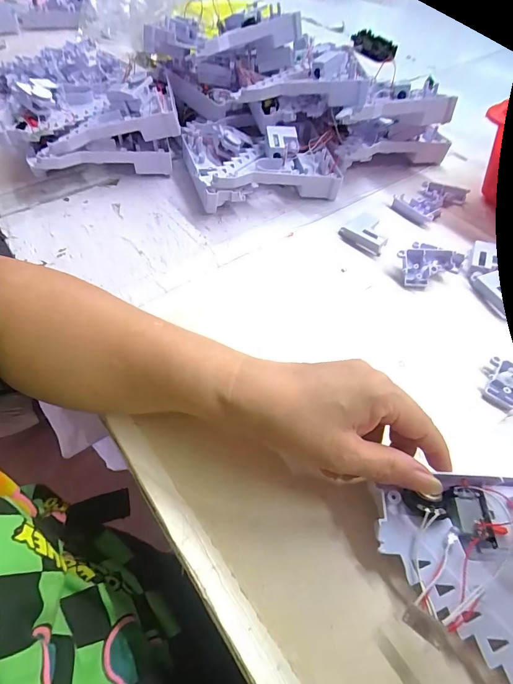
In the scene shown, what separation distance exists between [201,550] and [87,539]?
0.15 metres

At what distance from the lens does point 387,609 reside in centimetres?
19.2

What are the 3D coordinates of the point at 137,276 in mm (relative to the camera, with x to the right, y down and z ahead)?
(-115, -64, 344)

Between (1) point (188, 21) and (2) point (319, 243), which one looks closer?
(2) point (319, 243)

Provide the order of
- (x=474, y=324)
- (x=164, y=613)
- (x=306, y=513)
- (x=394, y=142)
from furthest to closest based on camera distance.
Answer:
(x=394, y=142)
(x=474, y=324)
(x=164, y=613)
(x=306, y=513)

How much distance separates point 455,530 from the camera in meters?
0.20

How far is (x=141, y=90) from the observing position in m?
0.42

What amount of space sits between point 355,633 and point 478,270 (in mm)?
316

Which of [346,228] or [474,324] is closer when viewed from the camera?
[474,324]

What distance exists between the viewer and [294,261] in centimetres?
36.6

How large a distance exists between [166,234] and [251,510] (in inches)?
11.31

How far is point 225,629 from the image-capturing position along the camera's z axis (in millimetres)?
187

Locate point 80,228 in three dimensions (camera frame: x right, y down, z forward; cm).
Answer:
(-19.1, -12.3, 38.6)

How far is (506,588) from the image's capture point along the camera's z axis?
0.623ft

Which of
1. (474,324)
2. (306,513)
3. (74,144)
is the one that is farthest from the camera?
(74,144)

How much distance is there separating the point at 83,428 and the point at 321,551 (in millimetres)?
570

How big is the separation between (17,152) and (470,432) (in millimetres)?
549

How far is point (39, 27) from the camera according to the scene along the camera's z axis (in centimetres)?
78.7

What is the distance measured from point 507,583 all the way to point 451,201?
1.267 feet

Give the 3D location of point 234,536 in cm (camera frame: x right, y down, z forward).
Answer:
(-1.3, 11.9, 21.7)

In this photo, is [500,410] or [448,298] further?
[448,298]

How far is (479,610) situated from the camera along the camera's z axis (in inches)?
7.21

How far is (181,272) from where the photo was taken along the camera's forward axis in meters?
0.34
